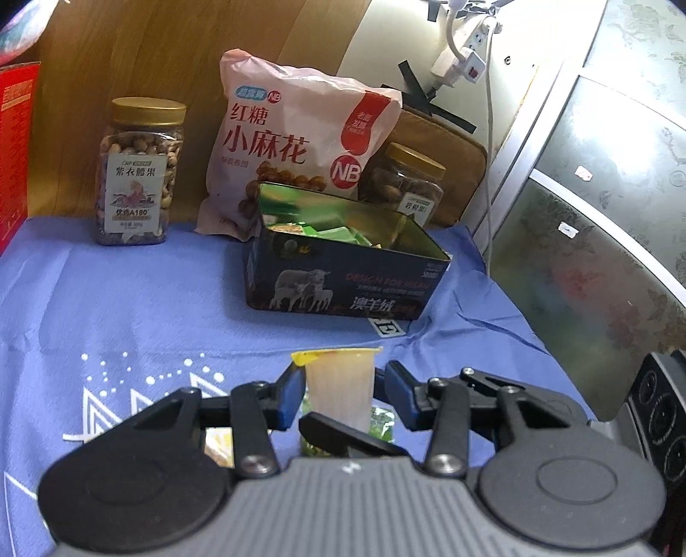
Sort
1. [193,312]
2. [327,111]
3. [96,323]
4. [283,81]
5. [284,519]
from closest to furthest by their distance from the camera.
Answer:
[284,519] < [96,323] < [193,312] < [283,81] < [327,111]

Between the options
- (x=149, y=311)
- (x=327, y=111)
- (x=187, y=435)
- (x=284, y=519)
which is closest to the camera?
(x=284, y=519)

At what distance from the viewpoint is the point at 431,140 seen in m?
0.471

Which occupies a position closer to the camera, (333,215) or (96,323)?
(96,323)

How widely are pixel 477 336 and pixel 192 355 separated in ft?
1.087

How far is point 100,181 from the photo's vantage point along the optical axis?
0.229 metres

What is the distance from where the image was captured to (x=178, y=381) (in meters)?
0.189

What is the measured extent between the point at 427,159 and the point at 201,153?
1.012 feet

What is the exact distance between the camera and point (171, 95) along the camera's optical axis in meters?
0.277

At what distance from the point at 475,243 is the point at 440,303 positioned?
1.030 feet

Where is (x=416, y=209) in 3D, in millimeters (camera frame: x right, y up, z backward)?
(91, 118, -432)

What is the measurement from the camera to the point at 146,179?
10.00 inches

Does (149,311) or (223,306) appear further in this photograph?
(223,306)

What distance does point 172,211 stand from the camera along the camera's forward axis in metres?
0.358

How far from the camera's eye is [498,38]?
39.3 centimetres

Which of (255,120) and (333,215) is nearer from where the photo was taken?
(255,120)

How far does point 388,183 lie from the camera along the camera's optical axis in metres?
0.415

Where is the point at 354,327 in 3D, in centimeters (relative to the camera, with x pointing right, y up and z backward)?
(0.3, -3.4, -31.9)

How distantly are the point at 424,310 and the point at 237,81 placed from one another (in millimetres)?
346

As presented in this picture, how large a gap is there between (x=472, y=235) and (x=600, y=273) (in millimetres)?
288

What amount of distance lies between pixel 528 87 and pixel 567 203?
27.1cm

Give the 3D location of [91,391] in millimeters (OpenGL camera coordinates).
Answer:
(-167, -63, -148)

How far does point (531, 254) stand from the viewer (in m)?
0.558
